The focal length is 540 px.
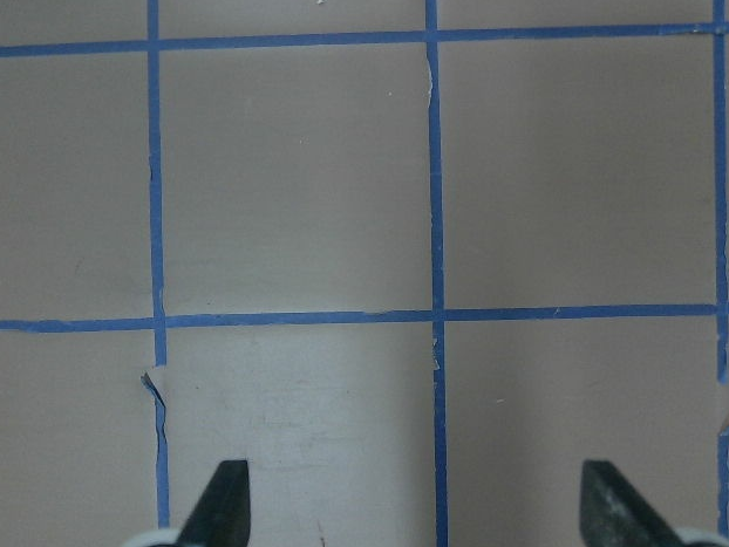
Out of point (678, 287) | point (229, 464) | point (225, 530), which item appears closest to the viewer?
point (225, 530)

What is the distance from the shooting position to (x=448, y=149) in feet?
1.525

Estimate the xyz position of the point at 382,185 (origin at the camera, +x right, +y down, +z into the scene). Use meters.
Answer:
(0.016, -0.076, 0.467)

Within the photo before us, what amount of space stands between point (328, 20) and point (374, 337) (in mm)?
277

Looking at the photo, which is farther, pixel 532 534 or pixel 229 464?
pixel 532 534

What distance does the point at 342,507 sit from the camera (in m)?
0.471

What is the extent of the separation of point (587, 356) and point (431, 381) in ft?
0.444

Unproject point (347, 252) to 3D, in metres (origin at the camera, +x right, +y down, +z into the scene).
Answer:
(-0.015, -0.018, 0.468)

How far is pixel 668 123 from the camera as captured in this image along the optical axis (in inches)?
18.03

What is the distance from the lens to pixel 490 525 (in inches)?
18.39

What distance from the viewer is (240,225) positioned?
18.55 inches

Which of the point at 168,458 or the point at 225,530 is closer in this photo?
the point at 225,530

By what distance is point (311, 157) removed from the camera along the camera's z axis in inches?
18.45

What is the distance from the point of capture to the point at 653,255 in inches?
18.11

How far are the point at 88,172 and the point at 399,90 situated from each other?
0.279 meters

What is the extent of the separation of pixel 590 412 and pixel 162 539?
1.273 feet

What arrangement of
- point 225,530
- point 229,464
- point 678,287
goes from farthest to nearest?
point 678,287 → point 229,464 → point 225,530

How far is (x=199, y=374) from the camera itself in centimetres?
47.4

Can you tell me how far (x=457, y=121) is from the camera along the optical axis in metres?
0.464

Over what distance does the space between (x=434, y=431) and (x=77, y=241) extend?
351 millimetres

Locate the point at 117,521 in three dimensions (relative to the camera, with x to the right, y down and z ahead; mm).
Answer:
(-217, 219, 477)

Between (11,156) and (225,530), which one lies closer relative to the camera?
(225,530)

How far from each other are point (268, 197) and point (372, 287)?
0.389 ft
